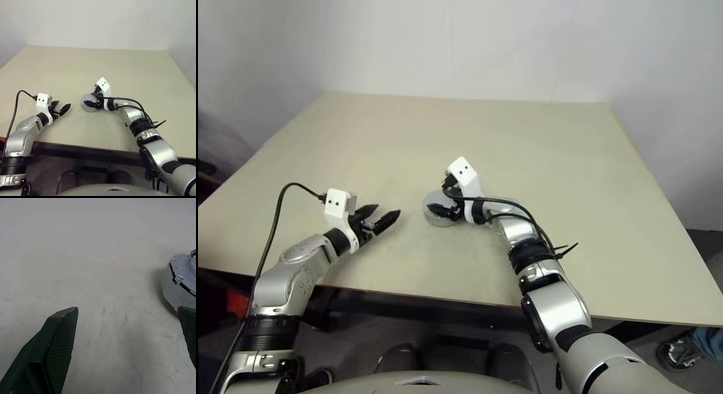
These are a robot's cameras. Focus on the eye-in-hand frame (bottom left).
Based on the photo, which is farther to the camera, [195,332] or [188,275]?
[188,275]

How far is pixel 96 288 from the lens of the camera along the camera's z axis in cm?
17.5

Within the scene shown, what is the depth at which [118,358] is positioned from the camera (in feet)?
0.412

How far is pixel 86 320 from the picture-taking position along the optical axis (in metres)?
0.147

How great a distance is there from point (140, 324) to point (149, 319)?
1.3 centimetres

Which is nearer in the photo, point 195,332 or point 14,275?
point 195,332

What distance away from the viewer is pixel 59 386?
7.1cm

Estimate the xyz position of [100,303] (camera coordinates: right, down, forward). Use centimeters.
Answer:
(0.3, 0.7, 16.3)

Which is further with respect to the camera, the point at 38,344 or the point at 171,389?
the point at 171,389

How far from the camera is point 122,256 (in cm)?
22.2

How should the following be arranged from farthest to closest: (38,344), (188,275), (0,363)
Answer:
(188,275) → (0,363) → (38,344)

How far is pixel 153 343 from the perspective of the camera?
139mm

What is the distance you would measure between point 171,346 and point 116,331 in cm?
5.0

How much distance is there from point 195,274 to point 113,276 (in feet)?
0.281

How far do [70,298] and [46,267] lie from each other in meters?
0.050

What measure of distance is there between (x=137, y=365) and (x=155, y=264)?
14.7 centimetres

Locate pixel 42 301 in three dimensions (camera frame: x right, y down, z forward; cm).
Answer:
(-5.1, 0.5, 15.3)

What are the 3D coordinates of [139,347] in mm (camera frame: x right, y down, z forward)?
(35, 43, 135)

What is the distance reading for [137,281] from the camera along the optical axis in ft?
0.630

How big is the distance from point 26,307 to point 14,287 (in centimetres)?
2.8

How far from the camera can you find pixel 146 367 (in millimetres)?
124

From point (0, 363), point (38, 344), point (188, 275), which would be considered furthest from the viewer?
point (188, 275)

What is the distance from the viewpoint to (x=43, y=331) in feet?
0.230
